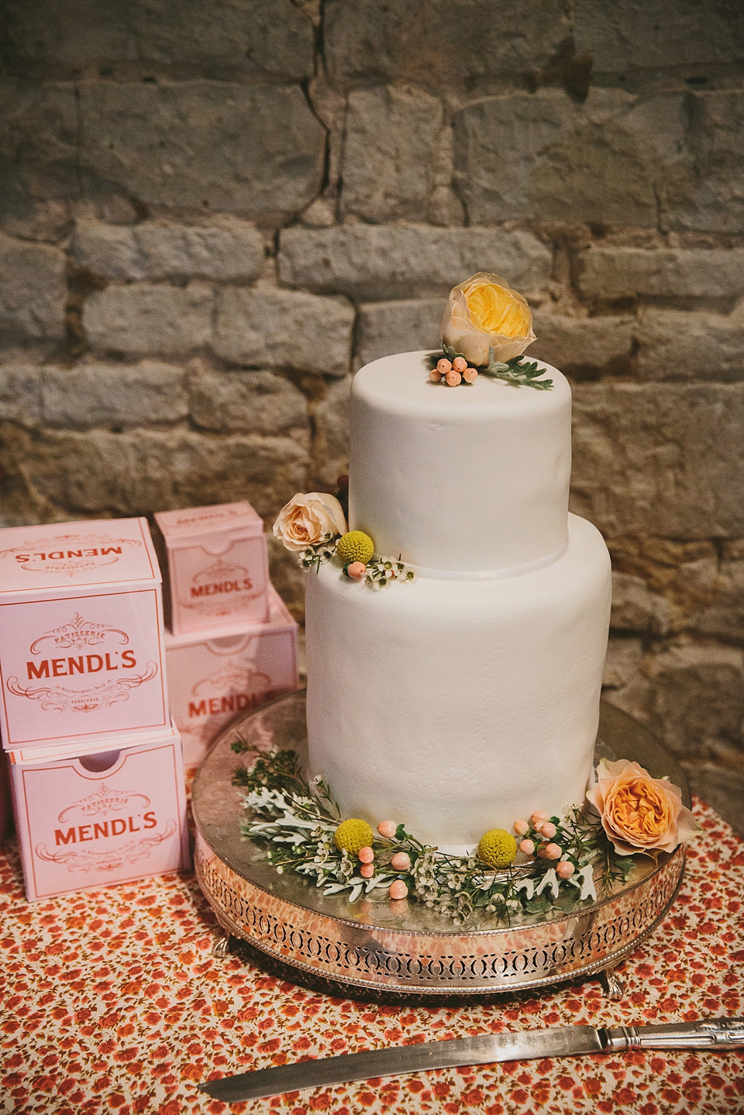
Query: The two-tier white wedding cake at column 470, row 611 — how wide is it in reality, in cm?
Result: 20.5 cm
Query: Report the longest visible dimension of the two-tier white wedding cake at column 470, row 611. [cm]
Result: 39.3 cm
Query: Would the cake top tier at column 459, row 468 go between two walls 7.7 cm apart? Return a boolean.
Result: false
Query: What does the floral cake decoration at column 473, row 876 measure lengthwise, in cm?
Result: 31.1 cm
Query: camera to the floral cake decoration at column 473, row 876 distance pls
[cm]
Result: 95.3 cm
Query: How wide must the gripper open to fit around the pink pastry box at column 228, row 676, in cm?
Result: 9.6 cm
